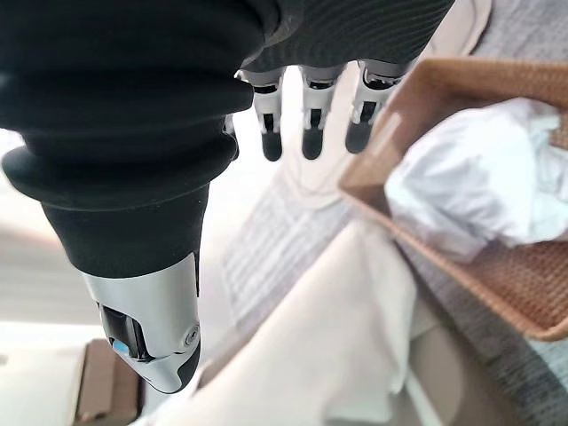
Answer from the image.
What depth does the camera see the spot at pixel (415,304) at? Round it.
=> Approx. 15 inches.
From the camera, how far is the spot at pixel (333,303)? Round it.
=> Approx. 15 inches.
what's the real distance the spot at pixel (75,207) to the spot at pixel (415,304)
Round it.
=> Approx. 17 inches.
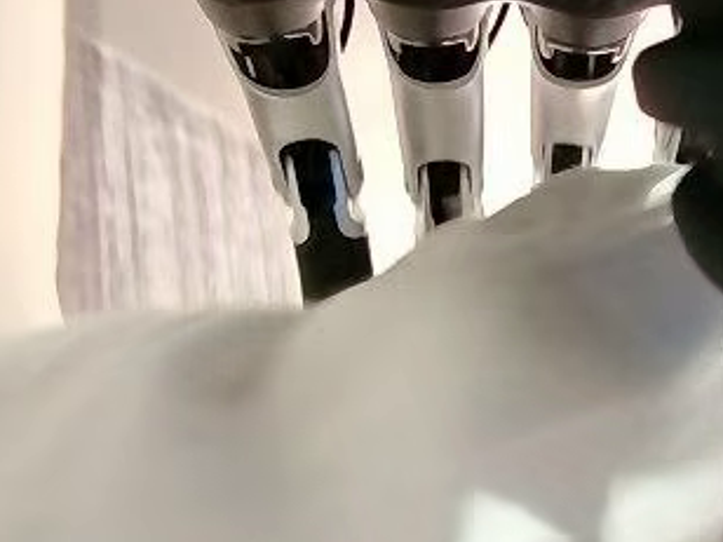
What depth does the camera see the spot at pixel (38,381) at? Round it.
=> Approx. 4 inches.
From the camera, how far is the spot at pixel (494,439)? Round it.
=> Approx. 4 inches.
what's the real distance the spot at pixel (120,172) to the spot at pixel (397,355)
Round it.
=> Approx. 40 inches.
